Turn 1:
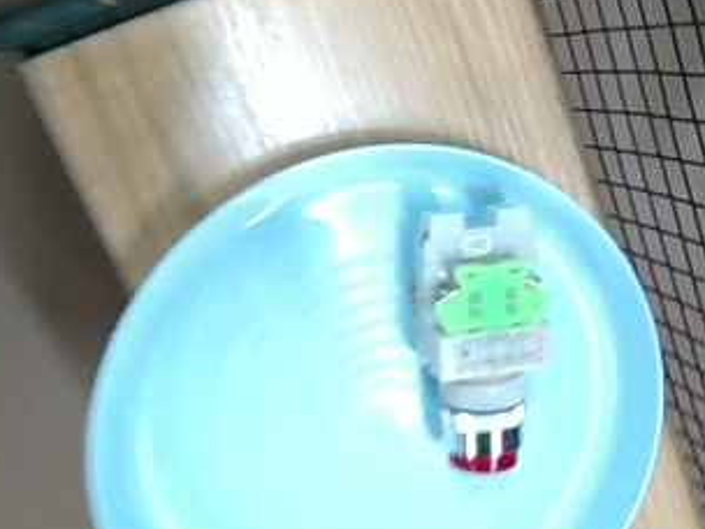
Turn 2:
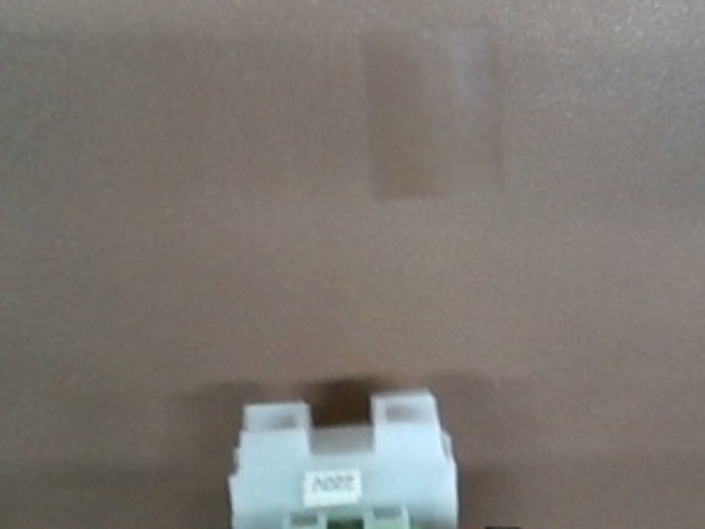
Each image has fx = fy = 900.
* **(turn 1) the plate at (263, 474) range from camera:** 292 mm
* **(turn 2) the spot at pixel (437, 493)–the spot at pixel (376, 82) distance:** 69 mm
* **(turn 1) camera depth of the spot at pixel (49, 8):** 249 mm
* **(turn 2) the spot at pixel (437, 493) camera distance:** 147 mm
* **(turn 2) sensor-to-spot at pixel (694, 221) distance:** 160 mm
